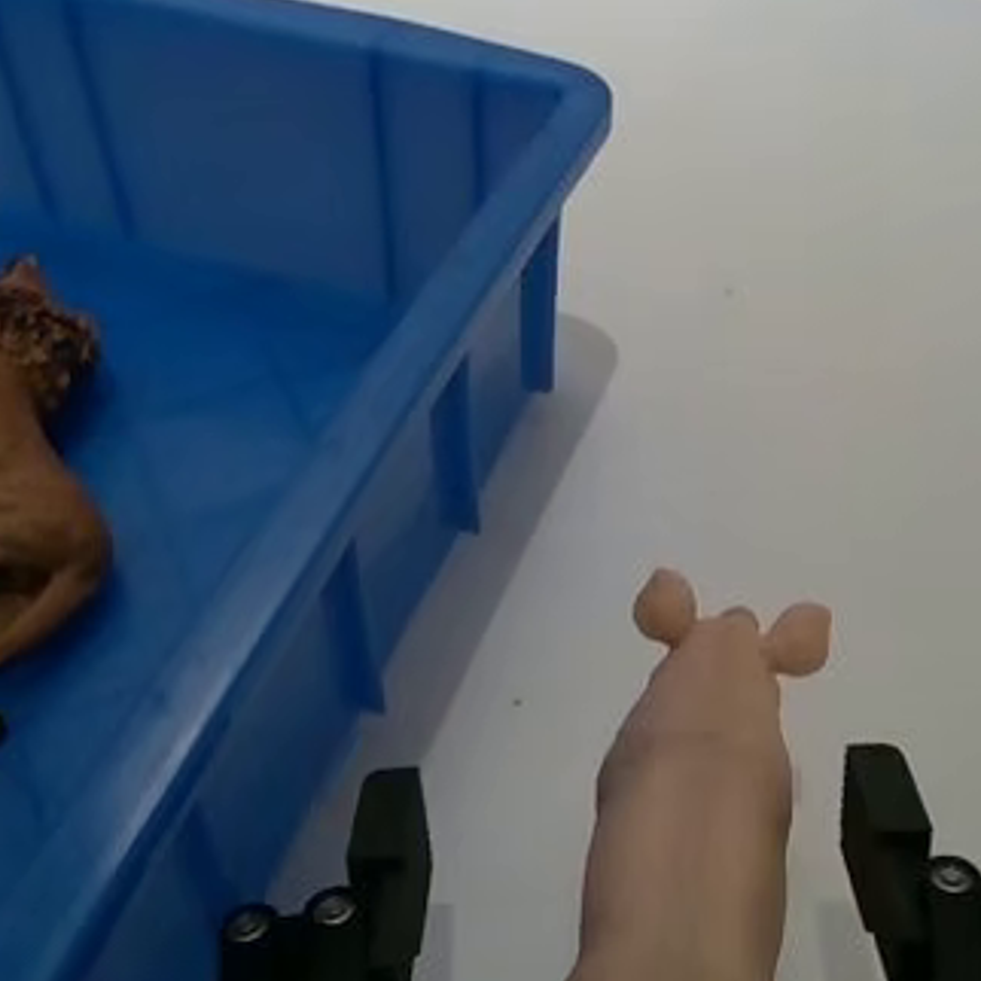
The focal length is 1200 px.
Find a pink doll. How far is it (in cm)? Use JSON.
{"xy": [702, 741], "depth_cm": 17.3}
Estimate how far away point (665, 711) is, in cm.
17.8
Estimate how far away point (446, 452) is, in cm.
22.7
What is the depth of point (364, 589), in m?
0.19
